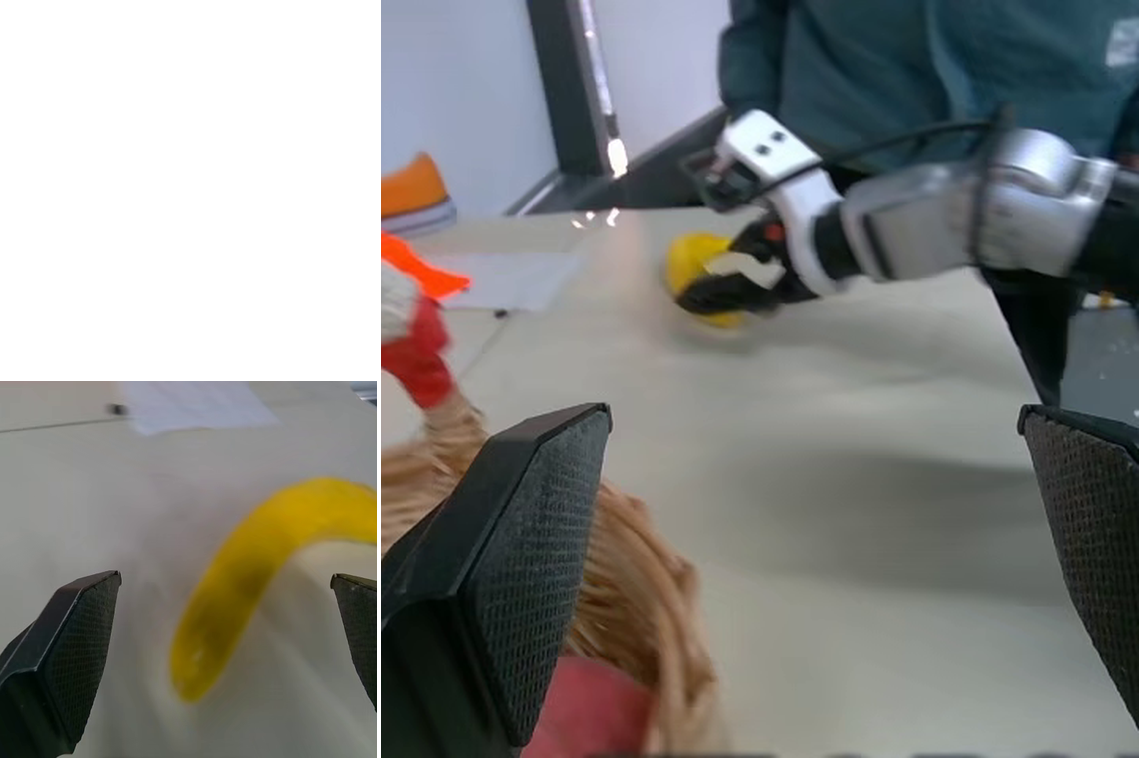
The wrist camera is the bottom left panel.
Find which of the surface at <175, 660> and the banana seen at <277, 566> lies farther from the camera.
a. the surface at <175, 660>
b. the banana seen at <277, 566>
b
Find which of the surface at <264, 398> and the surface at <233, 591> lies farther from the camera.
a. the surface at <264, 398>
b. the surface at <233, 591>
a
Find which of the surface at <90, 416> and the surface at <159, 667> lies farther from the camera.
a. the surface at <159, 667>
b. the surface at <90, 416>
b
